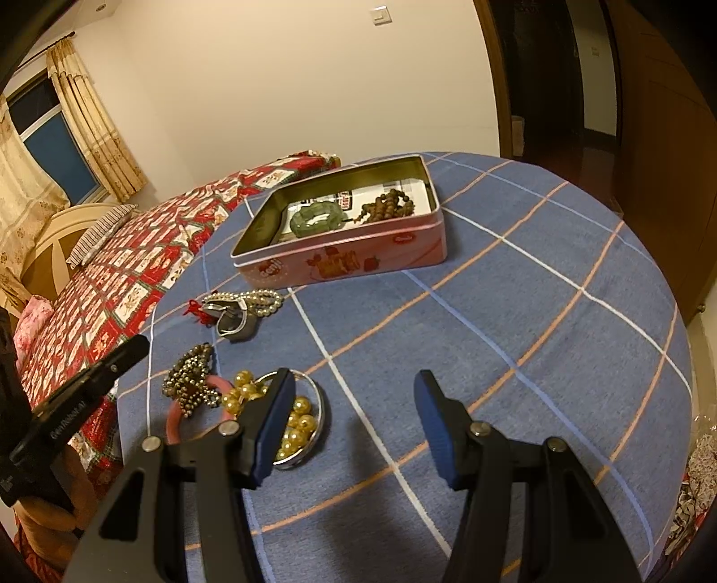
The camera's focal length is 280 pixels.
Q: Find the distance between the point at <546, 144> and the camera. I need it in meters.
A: That's 1.636 m.
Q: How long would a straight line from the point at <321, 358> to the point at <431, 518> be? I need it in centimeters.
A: Just about 13.0 cm.
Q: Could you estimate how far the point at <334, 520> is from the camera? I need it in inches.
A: About 4.5 in.
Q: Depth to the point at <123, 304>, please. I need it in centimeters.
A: Roughly 37.4 cm from the viewpoint.
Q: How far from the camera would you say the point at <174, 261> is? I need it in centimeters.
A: Roughly 40.6 cm.
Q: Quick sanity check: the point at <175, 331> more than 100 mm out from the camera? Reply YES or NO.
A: YES
